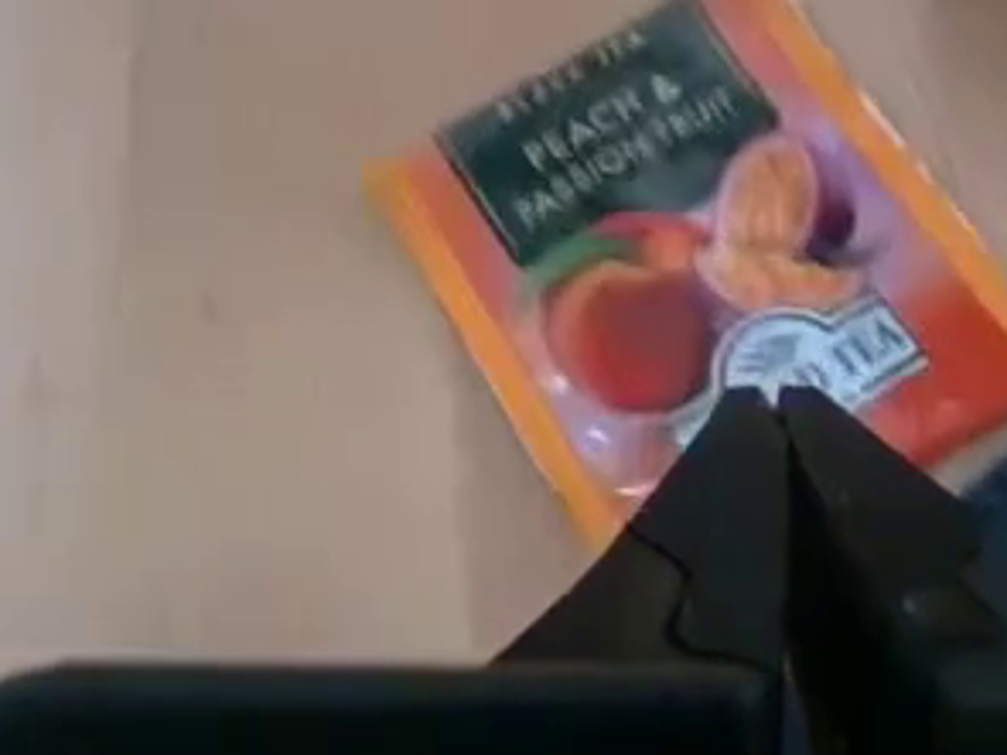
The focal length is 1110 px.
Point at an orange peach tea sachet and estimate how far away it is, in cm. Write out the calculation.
Location: (691, 240)
Edges: (507, 407), (915, 164)
Size in the image = sqrt((915 - 507)^2 + (407 - 164)^2) = 475 px
Physical size ≈ 6.5 cm
Depth = focal length * physical size / size in the image = 1110 * 6.5 / 475 = 15.2 cm
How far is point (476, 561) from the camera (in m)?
0.14
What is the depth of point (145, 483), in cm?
14.6
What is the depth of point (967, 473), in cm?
13.9
